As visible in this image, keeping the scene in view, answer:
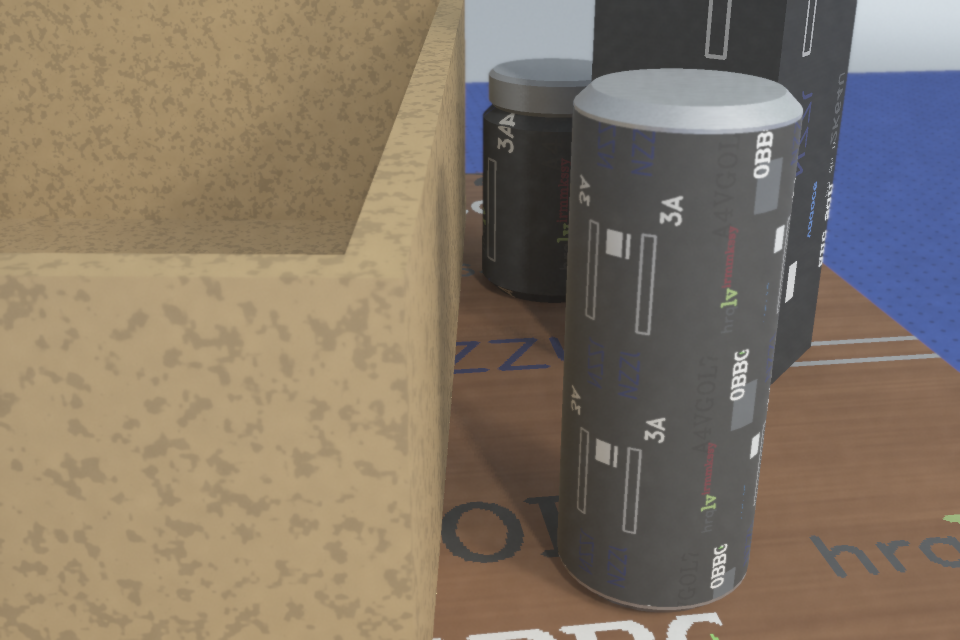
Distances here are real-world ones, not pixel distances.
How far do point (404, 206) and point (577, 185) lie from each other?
57 millimetres

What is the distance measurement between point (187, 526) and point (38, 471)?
0.03 meters

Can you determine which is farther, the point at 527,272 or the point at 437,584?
the point at 527,272

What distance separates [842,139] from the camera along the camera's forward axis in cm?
391.9

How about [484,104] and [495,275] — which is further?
[484,104]

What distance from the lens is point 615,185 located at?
0.796 ft

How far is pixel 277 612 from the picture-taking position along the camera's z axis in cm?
20.4

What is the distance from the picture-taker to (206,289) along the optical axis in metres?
0.18

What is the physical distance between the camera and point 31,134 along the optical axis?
56.5 centimetres

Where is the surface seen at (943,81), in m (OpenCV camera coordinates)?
(2.112, -1.087, 4.928)

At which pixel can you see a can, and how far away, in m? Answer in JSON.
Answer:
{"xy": [671, 328], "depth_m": 0.249}

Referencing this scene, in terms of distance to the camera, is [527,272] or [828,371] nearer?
[828,371]

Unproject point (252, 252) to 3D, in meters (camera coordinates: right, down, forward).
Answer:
(-0.112, -0.033, 0.534)

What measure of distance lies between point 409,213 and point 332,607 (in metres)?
0.08

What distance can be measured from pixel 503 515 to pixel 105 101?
1.148ft

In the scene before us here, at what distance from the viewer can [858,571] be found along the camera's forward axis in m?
0.30

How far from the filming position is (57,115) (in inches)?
22.07

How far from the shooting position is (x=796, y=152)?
247mm
